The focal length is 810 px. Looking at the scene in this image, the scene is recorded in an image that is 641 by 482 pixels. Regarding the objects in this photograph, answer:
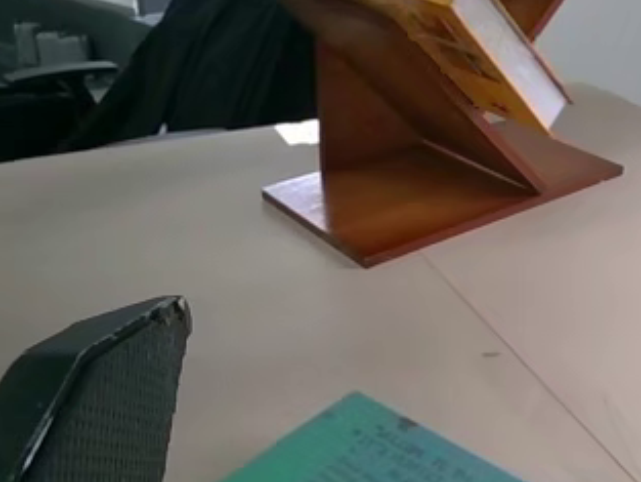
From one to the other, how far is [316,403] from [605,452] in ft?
0.52

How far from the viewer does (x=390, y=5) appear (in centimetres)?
51.9

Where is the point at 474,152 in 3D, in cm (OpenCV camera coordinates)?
(13.4, -7.6, 69.3)

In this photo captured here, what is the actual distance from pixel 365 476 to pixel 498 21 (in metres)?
0.28

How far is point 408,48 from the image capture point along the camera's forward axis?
21.71 inches

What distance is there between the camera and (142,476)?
0.09 metres

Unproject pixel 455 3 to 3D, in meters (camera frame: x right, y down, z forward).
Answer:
(0.078, -0.136, 0.456)

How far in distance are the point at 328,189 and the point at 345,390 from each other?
263mm

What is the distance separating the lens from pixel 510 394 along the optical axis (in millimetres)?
445

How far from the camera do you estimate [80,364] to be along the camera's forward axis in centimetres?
7.7

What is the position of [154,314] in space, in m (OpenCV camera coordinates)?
(-0.019, 0.009, 0.098)

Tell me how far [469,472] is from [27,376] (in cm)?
30.7

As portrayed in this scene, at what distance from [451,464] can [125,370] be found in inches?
11.85

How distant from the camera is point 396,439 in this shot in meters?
0.38

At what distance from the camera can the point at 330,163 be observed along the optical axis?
0.74 m

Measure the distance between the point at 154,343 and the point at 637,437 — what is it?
0.37 meters

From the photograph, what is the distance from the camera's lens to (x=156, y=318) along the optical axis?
98 millimetres

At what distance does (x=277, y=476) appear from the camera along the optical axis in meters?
0.37
